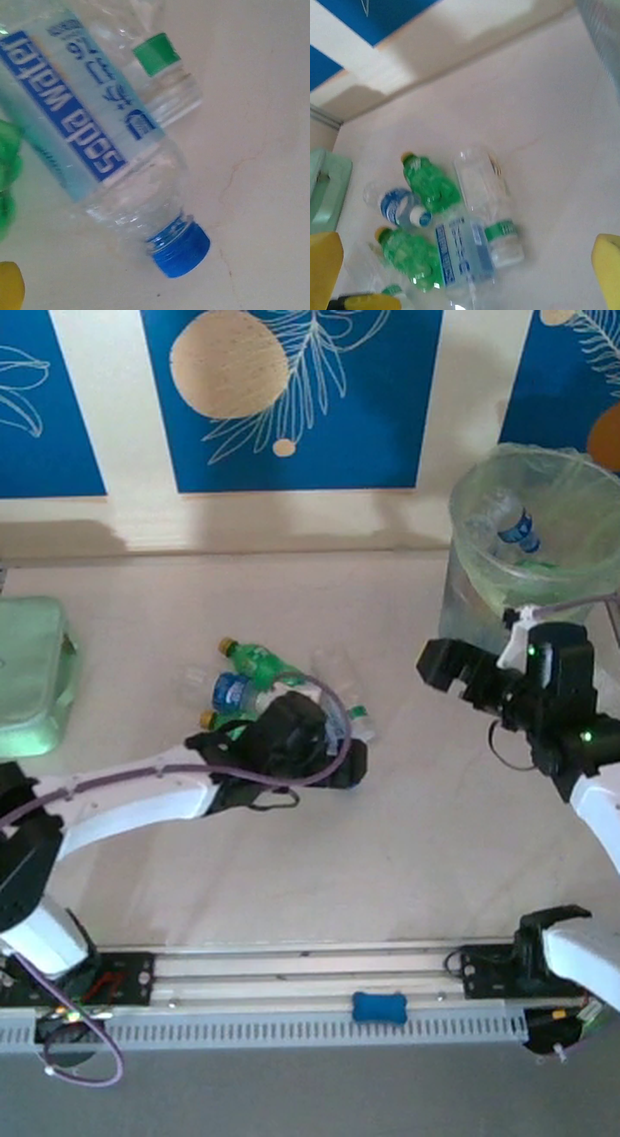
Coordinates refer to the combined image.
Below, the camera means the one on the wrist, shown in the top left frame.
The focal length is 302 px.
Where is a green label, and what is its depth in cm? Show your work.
Position in the image: (163, 66)
Endpoints: (147, 40), (164, 68)
Apparent size = √((164 - 147)² + (68 - 40)²) = 33 px
True size ≈ 1.9 cm
Distance from the camera = focal length · true size / apparent size = 302 · 1.9 / 33 = 17.4 cm
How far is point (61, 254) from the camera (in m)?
0.173
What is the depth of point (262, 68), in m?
0.255
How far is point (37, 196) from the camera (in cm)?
17.4
